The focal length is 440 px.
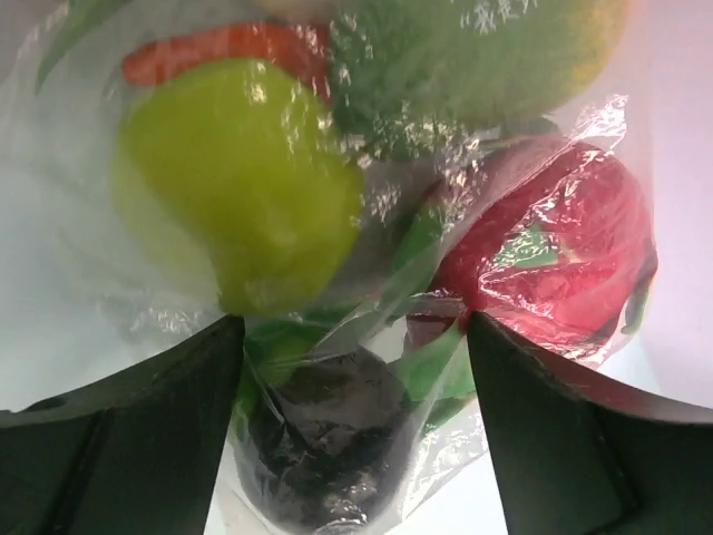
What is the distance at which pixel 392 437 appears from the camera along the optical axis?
0.437 ft

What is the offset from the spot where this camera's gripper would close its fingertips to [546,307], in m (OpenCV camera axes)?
(0.066, -0.005, 0.000)

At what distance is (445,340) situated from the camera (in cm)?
14.0

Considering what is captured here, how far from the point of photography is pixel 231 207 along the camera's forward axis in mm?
123

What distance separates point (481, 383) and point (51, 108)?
155 mm

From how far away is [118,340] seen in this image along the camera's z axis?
146 mm

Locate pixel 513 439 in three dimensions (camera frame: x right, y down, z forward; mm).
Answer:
(38, 42, 109)

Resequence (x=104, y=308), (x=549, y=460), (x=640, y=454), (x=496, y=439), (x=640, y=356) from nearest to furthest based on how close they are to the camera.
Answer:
(x=640, y=454) → (x=549, y=460) → (x=496, y=439) → (x=104, y=308) → (x=640, y=356)

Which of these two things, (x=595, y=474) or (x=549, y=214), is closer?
(x=595, y=474)

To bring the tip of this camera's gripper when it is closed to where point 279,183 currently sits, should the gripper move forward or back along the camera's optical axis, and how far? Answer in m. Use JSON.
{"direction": "back", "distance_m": 0.027}

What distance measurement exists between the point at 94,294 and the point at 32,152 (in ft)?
0.15

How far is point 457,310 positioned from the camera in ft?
0.46

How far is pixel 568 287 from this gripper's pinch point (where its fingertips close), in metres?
0.08

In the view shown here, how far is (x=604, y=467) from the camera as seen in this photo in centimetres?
6.9

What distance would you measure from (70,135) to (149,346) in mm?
71

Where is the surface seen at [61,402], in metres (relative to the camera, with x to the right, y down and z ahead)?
(-0.052, 0.023, 0.075)

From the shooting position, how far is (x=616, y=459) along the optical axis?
0.215 feet

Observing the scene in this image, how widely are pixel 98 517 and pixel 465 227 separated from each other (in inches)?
4.47

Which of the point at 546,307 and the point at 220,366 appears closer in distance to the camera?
the point at 220,366

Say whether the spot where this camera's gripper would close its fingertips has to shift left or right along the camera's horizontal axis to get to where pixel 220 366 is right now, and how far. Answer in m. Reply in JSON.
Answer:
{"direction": "left", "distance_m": 0.038}

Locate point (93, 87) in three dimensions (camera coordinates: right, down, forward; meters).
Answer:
(-0.081, -0.056, 0.130)

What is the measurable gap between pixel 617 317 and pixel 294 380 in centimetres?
12.5

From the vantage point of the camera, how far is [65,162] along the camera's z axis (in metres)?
0.13

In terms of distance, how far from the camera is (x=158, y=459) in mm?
87

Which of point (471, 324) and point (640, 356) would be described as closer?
point (471, 324)

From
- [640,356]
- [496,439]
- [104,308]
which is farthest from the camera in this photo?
[640,356]
